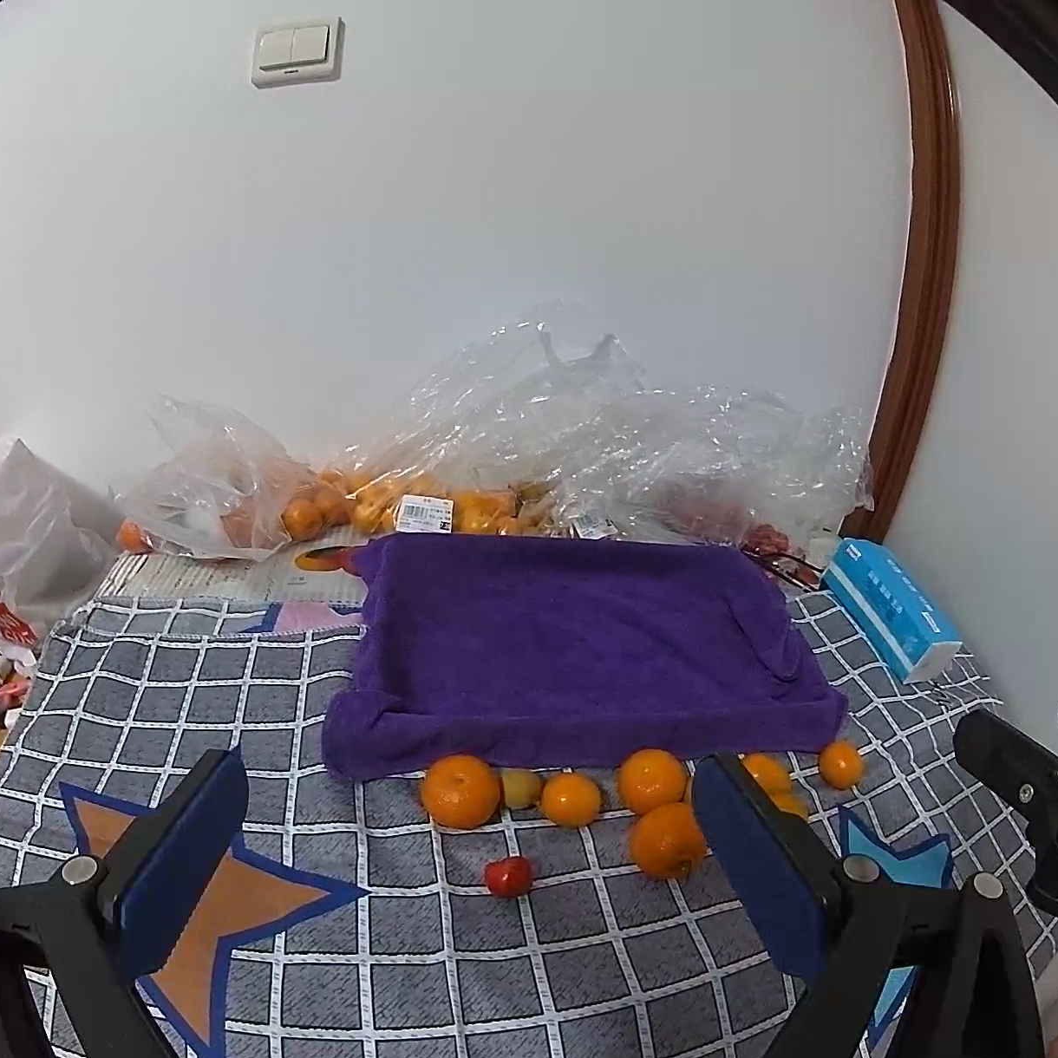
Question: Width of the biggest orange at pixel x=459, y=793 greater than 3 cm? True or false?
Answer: true

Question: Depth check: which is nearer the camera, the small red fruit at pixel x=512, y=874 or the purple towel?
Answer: small red fruit

